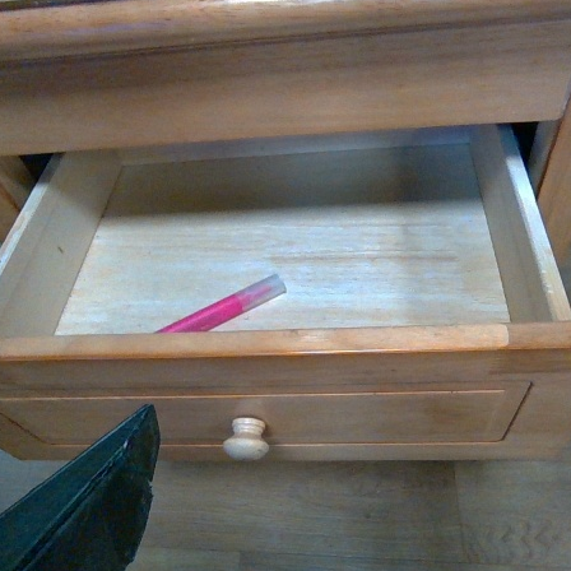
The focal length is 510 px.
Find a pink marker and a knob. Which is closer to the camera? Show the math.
Pink marker: pixel (223, 307), depth: about 36.3 cm
Knob: pixel (246, 437), depth: about 26.9 cm
Comparison: 26.9 < 36.3
Answer: knob
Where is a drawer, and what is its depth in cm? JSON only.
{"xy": [292, 339], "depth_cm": 22.4}
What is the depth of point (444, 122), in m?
0.299
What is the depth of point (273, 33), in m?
0.250
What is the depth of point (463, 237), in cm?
38.8
